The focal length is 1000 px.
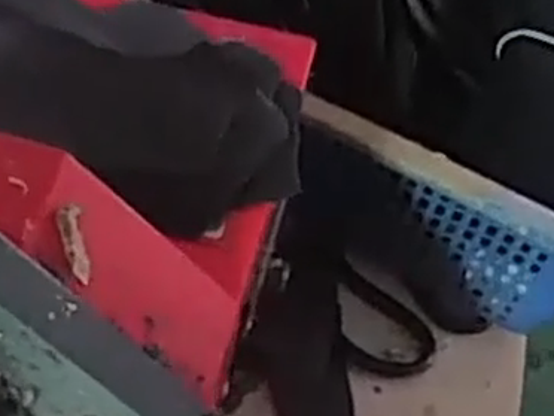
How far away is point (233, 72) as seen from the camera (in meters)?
0.45

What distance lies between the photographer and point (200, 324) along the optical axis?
373 mm

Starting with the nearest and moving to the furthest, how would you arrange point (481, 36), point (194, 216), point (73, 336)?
1. point (73, 336)
2. point (194, 216)
3. point (481, 36)

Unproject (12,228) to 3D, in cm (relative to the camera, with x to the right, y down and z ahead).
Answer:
(-8.7, 0.6, 32.3)

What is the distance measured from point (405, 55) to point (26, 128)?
0.23 metres

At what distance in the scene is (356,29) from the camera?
543 mm

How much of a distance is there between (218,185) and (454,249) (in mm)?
211

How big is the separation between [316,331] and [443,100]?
172 mm

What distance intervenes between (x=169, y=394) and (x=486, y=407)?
0.31 metres

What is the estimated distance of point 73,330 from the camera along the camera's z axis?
0.31 metres

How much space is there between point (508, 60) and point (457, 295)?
143mm

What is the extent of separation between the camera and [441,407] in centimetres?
60.5

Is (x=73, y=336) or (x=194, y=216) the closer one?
(x=73, y=336)

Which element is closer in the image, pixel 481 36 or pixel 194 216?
pixel 194 216

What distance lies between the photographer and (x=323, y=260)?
642mm

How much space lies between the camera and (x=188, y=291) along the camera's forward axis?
0.37 meters

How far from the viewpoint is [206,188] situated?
40.9 centimetres

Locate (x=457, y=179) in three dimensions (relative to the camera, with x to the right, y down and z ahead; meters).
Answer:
(0.086, -0.013, 0.518)

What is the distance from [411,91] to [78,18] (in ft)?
0.61

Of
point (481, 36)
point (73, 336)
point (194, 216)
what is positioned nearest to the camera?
point (73, 336)

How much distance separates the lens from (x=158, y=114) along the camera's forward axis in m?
0.42

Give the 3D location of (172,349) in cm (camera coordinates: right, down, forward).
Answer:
(-3.8, 5.2, 36.3)
